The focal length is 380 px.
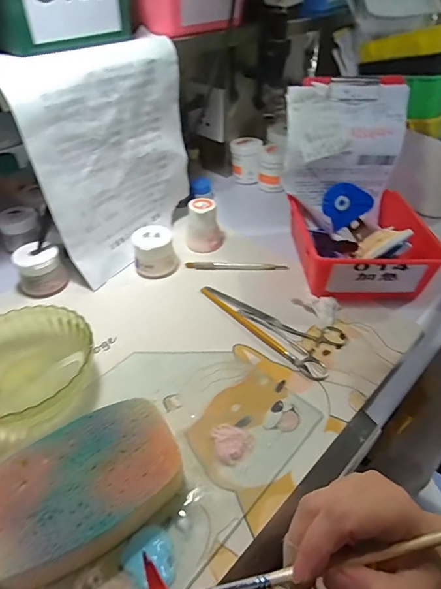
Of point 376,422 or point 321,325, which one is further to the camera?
point 321,325

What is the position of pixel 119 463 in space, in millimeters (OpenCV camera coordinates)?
(-73, 122, 275)

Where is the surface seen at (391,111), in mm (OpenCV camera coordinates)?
(218, -232, 485)

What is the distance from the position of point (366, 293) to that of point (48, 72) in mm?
414

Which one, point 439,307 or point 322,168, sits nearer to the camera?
point 439,307

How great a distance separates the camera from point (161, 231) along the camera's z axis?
0.48m

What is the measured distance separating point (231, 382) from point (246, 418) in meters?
0.04

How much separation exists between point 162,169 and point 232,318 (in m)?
0.24

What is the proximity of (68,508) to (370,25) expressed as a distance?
2.489 ft

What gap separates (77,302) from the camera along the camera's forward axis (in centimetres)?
45.7

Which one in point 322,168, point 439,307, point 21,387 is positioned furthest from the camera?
point 322,168

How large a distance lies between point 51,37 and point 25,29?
0.97 inches

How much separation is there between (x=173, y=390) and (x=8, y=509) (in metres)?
0.15

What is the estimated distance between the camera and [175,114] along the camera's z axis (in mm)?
499

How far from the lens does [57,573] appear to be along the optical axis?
25.1 cm

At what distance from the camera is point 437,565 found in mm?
208

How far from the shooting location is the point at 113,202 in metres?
0.49

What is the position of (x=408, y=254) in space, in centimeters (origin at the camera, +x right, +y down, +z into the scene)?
(22.8, -4.9, 46.1)

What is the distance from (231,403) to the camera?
13.82 inches

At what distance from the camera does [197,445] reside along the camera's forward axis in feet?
1.05

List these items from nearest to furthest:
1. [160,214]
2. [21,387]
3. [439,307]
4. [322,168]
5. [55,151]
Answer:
[21,387] < [55,151] < [439,307] < [322,168] < [160,214]

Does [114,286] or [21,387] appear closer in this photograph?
[21,387]

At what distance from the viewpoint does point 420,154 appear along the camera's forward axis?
1.797 ft
